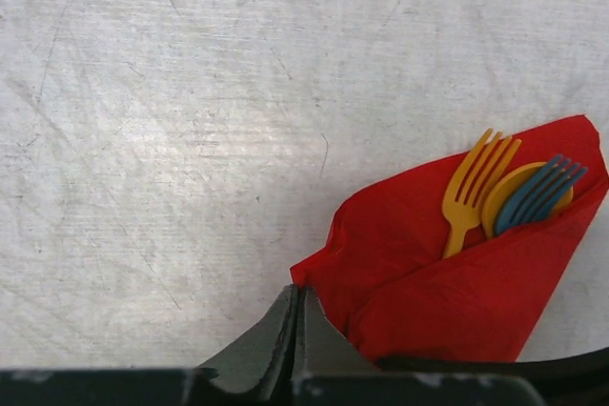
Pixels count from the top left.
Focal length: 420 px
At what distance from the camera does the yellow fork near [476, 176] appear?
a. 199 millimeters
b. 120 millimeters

a

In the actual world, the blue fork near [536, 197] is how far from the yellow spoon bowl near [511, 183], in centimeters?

1.4 centimeters

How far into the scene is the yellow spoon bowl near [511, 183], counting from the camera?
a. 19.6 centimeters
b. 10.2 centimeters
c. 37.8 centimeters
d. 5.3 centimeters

a

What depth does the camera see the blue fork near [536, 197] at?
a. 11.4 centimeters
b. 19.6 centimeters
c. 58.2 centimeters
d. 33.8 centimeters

b

